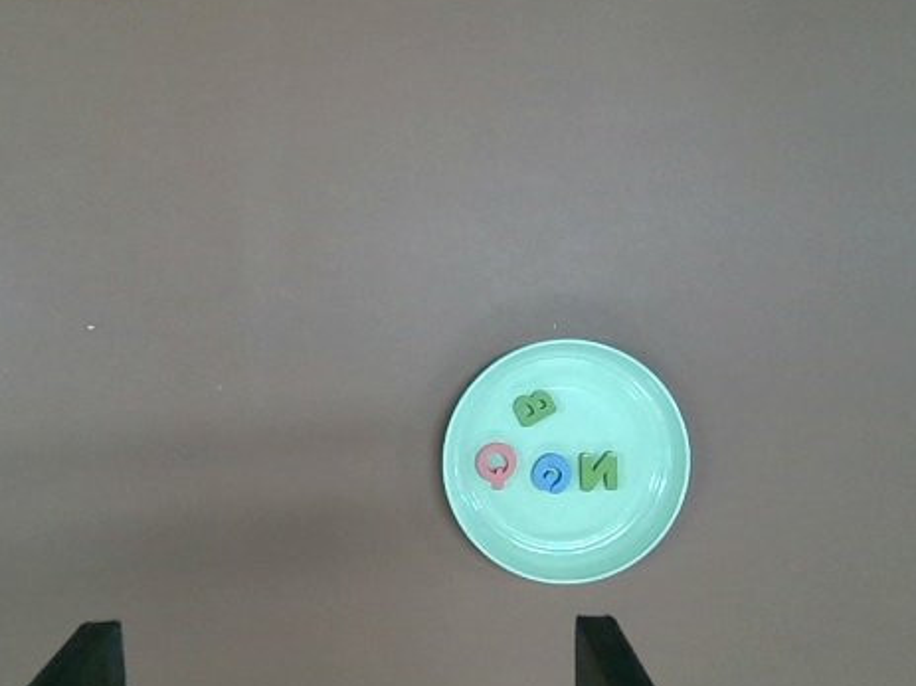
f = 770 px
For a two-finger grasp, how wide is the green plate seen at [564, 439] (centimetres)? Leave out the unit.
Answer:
19.7
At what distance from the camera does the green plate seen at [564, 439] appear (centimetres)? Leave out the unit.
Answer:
62.9
